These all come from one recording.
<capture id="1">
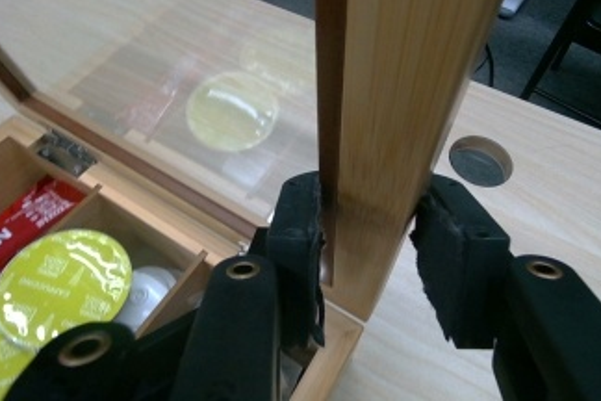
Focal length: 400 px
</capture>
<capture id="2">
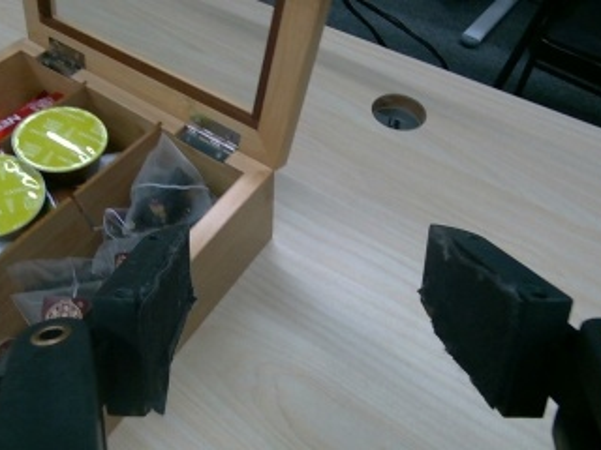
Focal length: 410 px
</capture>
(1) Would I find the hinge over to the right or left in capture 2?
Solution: left
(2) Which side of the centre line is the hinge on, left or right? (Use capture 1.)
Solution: left
